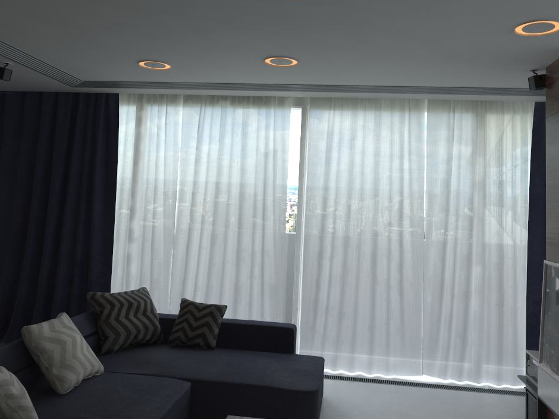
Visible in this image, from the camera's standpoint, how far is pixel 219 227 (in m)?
5.20

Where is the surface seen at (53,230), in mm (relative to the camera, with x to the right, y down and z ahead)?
(-2256, 203, 5336)

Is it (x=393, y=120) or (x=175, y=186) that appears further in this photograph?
(x=175, y=186)

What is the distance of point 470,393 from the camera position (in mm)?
4576

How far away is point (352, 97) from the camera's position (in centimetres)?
490

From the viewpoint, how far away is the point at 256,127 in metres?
5.17

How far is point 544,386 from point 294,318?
2.29 m

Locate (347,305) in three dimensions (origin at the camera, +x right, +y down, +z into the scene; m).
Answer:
(0.63, 0.89, 4.98)

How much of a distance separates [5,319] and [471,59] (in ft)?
16.3

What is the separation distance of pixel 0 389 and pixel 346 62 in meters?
2.86

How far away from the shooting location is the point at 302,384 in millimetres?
3695

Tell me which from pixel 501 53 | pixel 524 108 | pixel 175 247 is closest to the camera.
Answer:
pixel 501 53

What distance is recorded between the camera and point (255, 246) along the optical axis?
16.9 feet

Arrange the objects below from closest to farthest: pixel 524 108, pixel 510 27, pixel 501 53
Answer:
pixel 510 27
pixel 501 53
pixel 524 108

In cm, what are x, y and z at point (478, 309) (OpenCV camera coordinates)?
(179, 89, 481)

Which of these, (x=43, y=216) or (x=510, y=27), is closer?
(x=510, y=27)

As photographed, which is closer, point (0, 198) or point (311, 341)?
point (311, 341)

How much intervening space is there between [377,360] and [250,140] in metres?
2.39

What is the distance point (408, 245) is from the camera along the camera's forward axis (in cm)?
491

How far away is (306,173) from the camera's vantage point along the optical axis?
5.17m

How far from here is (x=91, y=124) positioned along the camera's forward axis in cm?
531

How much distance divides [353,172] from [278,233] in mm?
936

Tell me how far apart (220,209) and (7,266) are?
7.29 ft
